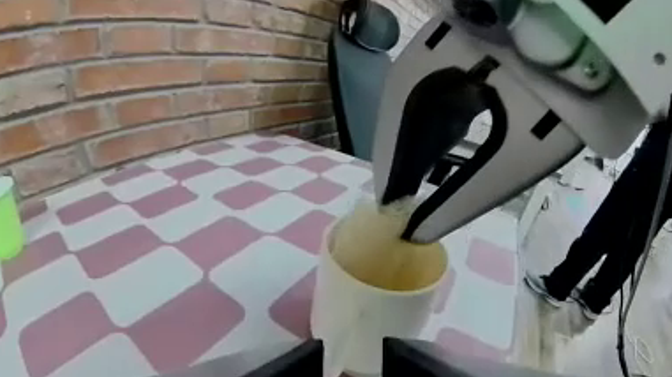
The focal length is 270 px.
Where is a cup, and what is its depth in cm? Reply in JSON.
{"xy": [351, 314], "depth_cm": 14.5}
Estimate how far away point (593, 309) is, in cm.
128.9
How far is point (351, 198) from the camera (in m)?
0.42
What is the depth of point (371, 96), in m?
0.76
